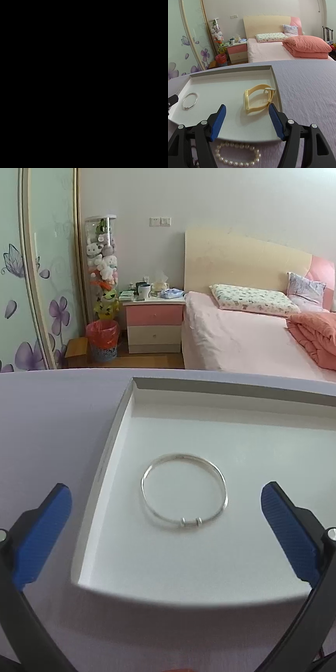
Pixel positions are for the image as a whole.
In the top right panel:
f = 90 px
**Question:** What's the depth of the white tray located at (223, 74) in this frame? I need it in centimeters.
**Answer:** 28.1 centimeters

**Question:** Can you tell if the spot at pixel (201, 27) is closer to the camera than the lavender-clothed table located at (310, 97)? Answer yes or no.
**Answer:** No

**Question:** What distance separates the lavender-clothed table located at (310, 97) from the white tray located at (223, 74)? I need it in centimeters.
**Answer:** 27.9 centimeters

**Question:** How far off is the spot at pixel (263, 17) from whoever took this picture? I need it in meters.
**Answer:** 1.522 meters

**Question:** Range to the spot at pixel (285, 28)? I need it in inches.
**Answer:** 62.8 inches

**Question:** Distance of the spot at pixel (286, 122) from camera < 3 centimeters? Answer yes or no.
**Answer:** No

